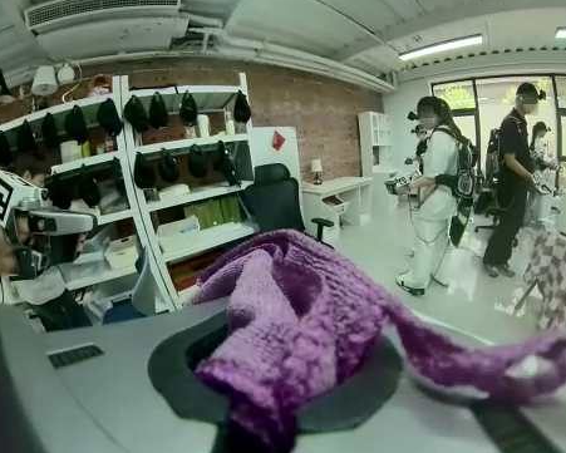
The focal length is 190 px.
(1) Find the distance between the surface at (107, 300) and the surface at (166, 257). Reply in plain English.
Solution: Straight-line distance, the surface at (107, 300) to the surface at (166, 257): 64.3 centimetres.
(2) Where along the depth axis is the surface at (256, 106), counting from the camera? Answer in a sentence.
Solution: From the lens, the surface at (256, 106) is about 234.3 centimetres away.
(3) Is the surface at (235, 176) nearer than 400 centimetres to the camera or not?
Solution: Yep.
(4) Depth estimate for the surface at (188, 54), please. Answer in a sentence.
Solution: Relative to the camera, the surface at (188, 54) sits at a depth of 155.6 centimetres.
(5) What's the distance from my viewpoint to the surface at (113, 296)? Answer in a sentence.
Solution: Relative to the camera, the surface at (113, 296) sits at a depth of 124.0 centimetres.
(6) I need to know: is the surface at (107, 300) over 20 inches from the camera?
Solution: Yep.
